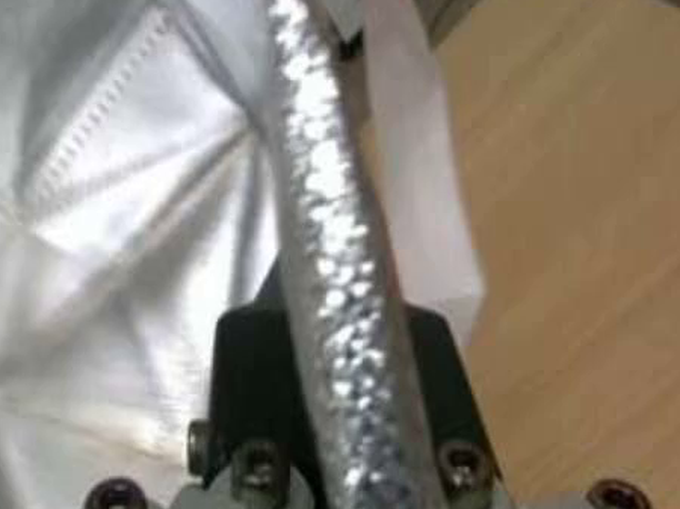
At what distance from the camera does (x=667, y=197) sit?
0.427m

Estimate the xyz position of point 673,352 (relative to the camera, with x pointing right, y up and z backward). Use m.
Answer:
(0.159, -0.036, -0.371)

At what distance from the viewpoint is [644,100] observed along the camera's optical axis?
1.589ft

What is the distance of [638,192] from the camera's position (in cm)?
44.4

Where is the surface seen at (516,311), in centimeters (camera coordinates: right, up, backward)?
(10.3, -2.6, -45.3)

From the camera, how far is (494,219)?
51.6 centimetres

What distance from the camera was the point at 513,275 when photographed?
18.61 inches

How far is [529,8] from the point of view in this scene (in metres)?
0.641

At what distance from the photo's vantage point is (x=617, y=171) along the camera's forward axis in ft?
1.523

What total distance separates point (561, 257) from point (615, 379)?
85 mm

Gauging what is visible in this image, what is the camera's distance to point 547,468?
37.8cm

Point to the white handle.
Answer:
(414, 156)
